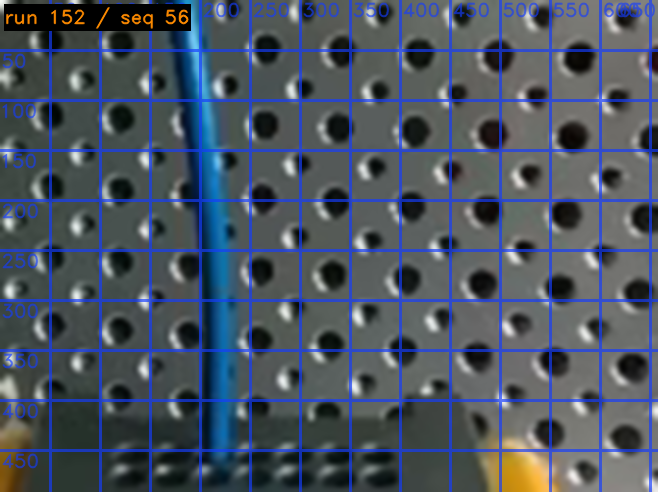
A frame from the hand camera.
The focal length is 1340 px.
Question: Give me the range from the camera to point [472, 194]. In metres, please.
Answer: 0.358 meters

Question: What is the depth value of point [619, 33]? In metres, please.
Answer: 0.345 meters

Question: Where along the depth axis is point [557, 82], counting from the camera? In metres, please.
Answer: 0.349 meters

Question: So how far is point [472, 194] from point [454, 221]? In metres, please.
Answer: 0.009 meters

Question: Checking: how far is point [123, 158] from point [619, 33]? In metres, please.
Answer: 0.134 meters

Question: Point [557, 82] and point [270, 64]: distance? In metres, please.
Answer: 0.074 meters

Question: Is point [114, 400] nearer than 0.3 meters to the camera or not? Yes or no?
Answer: No

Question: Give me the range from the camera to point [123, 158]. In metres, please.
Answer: 0.366 meters

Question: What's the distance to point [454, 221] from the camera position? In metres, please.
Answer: 0.360 meters

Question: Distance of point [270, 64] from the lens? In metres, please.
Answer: 0.359 meters

